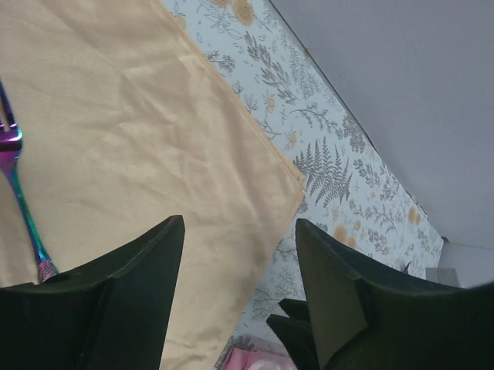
am i left of the napkin at (140, 138) Answer: no
find the forward offset of the napkin at (140, 138) from the fingertips along the tool axis
Measure in mm. Roughly is fine. Answer: Still 124mm.
For the fork at (11, 134), what's the left/right correction for the gripper? Measure in mm. Roughly is fine. Answer: 159mm to the left, more or less.
how far is the fork at (11, 134) in front of gripper along the direction its pointing
Measure in mm. Roughly is fine. Answer: 78mm ahead.
